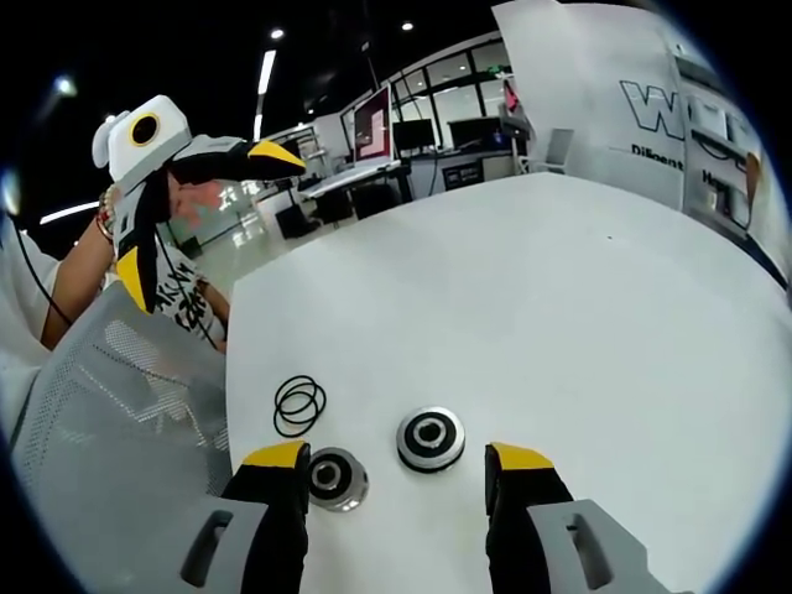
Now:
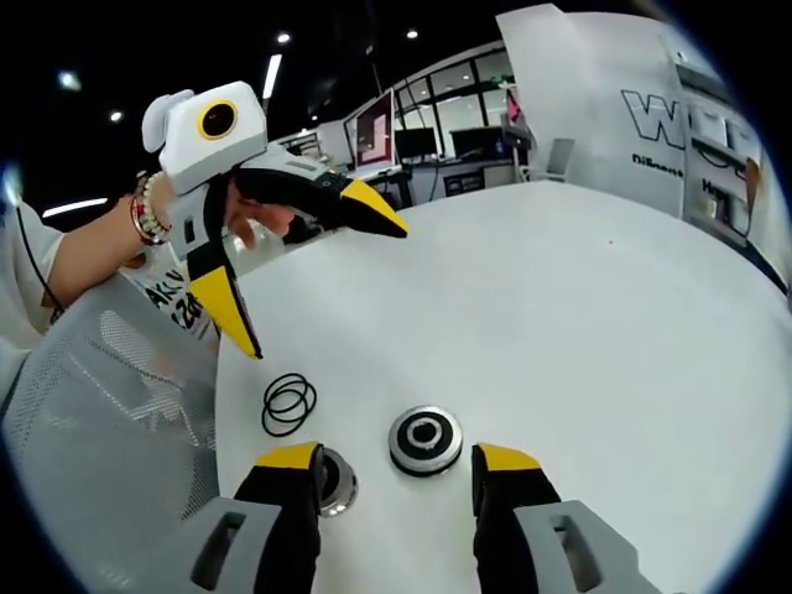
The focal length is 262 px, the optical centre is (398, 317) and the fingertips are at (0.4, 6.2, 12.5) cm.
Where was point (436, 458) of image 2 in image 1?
[440, 455]
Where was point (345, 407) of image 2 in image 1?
[354, 408]
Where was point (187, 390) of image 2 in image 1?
[193, 389]
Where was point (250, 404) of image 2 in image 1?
[261, 406]
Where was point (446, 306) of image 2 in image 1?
[446, 304]
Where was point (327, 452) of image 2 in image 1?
[337, 451]
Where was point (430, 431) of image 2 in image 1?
[434, 430]
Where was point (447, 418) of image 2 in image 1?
[450, 418]
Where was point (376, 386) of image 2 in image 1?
[382, 386]
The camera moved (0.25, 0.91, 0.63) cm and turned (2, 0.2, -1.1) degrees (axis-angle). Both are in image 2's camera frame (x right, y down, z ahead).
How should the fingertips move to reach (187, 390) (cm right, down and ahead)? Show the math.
Same point in image 1: (193, 389)
Lens distortion: too large to triangulate
Depth ≈ 20.4 cm
Right of the camera ≈ -22.5 cm
Down from the camera ≈ 7.7 cm
From the fingertips = (right, down, depth) - fingertips = (-22.5, 7.7, 20.4) - (0.4, 6.2, 12.5) = (-22.9, 1.5, 7.9) cm
If I closed now, would that point be between the fingertips? no
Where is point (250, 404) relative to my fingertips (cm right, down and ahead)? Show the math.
Same point in image 1: (261, 406)
Lens distortion: too large to triangulate
Depth ≈ 19.8 cm
Right of the camera ≈ -13.2 cm
Down from the camera ≈ 7.7 cm
From the fingertips = (right, down, depth) - fingertips = (-13.2, 7.7, 19.8) - (0.4, 6.2, 12.5) = (-13.6, 1.5, 7.3) cm
If I closed now, would that point be between the fingertips? no
